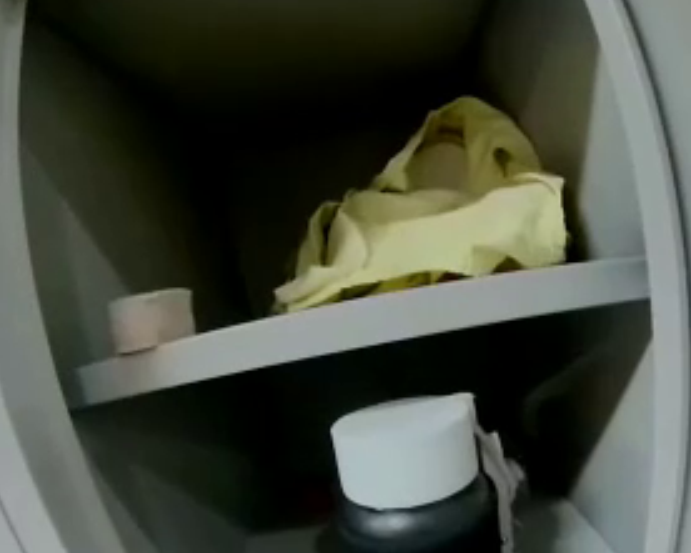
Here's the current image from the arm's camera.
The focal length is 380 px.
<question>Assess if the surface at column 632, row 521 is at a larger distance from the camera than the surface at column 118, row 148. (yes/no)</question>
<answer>No.</answer>
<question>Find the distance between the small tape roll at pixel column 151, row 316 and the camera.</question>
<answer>Approx. 17.3 cm.</answer>
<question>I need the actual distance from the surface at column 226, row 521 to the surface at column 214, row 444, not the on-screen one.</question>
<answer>Approx. 7.2 cm.</answer>
